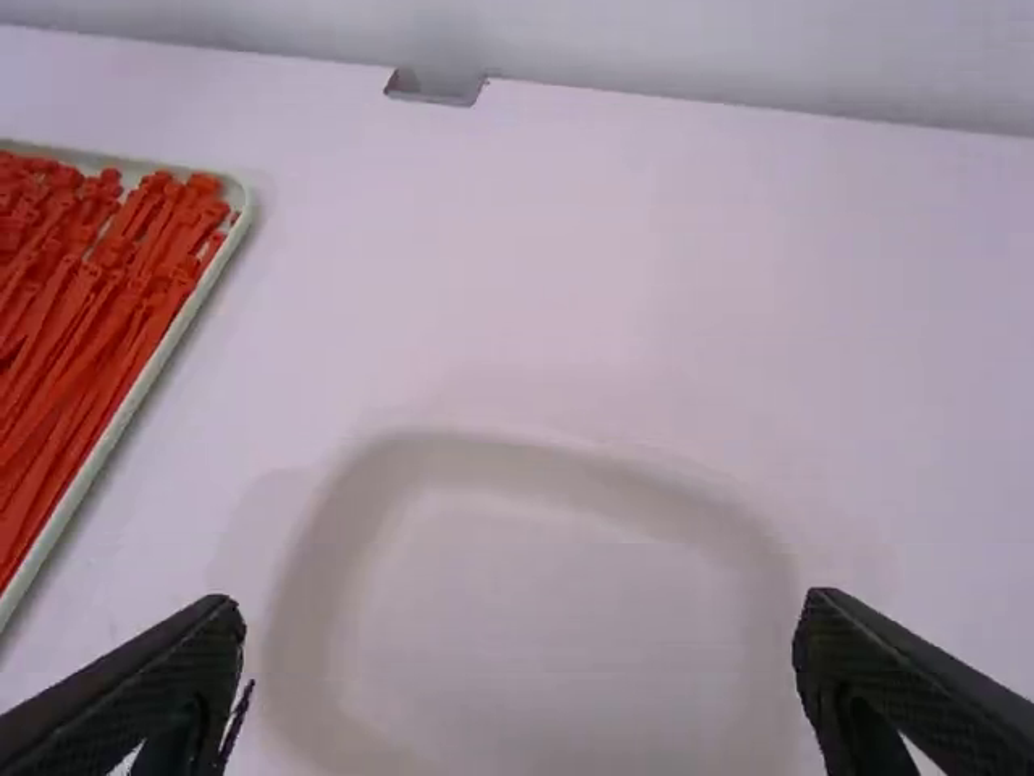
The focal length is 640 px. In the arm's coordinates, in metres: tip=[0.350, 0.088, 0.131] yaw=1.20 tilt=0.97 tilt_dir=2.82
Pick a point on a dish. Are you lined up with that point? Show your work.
Dish: at (533, 468)
Spot straight below the gripper: (559, 704)
Gap right in the picture ≈ -0.006 m
Gap up in the picture ≈ 0.088 m
Picture right, in the arm's axes = (cos(yaw), sin(yaw)) = (cos(1.20), sin(1.20)) = (0.362, 0.932)
Picture up, in the arm's axes = (-sin(yaw), cos(yaw)) = (-0.932, 0.362)
Move = gap right · picture right + gap up · picture up = -0.006 · (0.362, 0.932) + 0.088 · (-0.932, 0.362) = (-0.084, 0.026) m
New position = tip + move = (0.350, 0.088) + (-0.084, 0.026) = (0.266, 0.114) m
Distance to move = √((-0.084)² + 0.026²) = 0.088 m
Lined up (within 0.02 m)? 0.088 ≥ 0.02, so no
